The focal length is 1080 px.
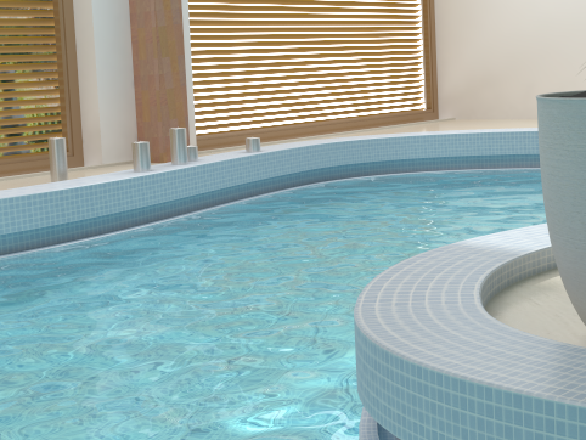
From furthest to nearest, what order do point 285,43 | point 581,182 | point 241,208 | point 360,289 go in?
1. point 285,43
2. point 241,208
3. point 360,289
4. point 581,182

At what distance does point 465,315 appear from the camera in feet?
9.25

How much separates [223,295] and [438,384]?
2549 millimetres

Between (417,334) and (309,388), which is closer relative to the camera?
(417,334)

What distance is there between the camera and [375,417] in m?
2.67

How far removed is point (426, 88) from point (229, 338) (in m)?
9.03

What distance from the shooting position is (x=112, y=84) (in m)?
8.64

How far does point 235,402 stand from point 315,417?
30cm

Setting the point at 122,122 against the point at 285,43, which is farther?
the point at 285,43

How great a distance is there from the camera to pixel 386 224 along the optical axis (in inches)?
261

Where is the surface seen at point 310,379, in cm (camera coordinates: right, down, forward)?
(6, 51, 350)

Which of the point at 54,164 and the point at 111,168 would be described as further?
the point at 111,168

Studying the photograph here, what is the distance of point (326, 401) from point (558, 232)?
965 mm

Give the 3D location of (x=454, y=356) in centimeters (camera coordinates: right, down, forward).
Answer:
(37, 31, 244)

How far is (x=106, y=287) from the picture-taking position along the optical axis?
517 centimetres

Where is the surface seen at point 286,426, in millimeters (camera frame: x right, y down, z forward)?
(-17, 578, 3073)

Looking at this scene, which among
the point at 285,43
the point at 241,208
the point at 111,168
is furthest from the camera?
the point at 285,43

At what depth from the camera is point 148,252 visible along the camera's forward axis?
6082mm

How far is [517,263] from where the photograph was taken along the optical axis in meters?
3.56

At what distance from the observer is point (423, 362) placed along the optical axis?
241 centimetres

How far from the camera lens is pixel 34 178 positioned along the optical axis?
8.00m

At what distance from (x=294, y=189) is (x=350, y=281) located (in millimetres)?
3742

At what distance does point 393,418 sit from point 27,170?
6.27 meters
